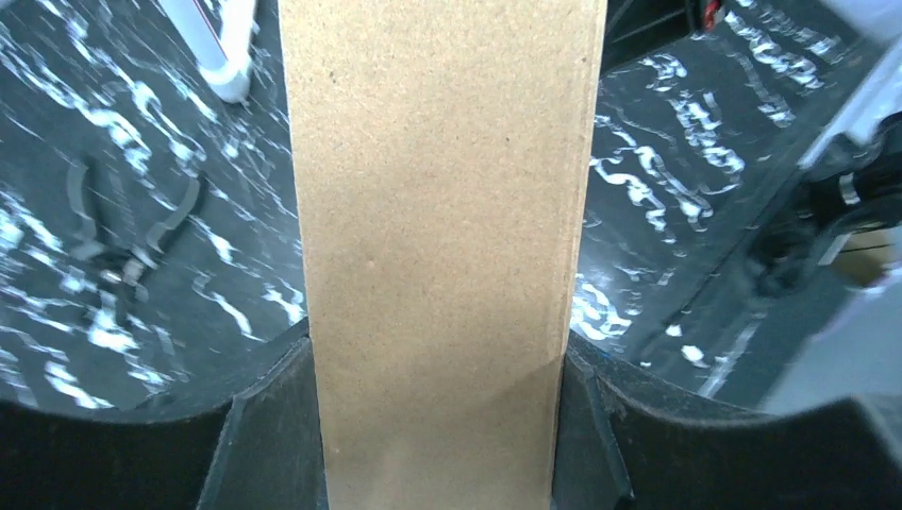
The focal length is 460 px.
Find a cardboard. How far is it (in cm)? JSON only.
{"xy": [443, 89], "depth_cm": 8.6}
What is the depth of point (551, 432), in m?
0.111
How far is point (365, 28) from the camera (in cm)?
8.4
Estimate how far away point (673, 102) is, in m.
0.526
